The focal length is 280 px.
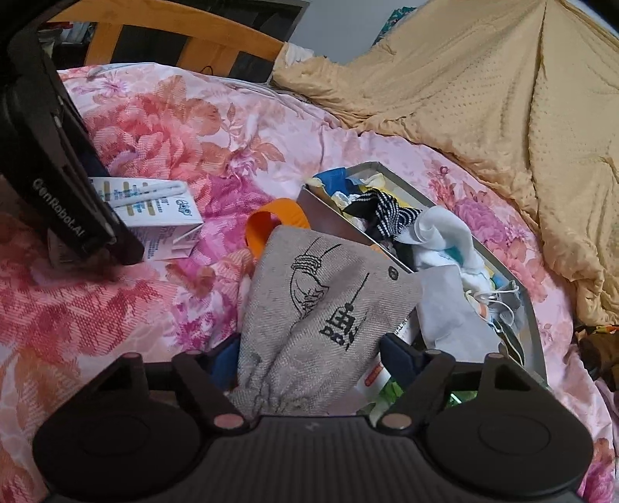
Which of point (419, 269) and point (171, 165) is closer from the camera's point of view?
point (171, 165)

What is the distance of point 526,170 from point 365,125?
0.43 m

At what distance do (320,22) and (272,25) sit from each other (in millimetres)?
387

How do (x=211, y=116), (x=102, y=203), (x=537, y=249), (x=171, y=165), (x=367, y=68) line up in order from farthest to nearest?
(x=367, y=68), (x=537, y=249), (x=211, y=116), (x=171, y=165), (x=102, y=203)

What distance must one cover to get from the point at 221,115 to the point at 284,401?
0.30 meters

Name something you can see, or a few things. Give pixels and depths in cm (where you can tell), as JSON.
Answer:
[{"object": "tan blanket", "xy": [483, 101], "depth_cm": 59.5}, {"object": "drawstring pouch", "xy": [320, 305], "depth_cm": 15.0}, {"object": "orange cup", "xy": [270, 224]}]

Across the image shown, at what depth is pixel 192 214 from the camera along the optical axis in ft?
0.65

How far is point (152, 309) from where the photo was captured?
13.7cm

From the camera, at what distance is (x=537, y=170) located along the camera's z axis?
521 millimetres

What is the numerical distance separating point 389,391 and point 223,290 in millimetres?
120

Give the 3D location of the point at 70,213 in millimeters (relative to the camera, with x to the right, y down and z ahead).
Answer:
(-101, -23, 86)

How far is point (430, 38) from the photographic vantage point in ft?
2.40

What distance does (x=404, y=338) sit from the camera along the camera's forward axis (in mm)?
192

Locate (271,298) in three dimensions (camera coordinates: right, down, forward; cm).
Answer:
(-2.3, 1.6, 15.6)

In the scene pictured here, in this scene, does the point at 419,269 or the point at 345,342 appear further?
the point at 419,269

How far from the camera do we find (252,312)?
0.485 feet

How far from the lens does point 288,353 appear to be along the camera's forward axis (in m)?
0.13

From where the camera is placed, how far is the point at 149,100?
0.20m
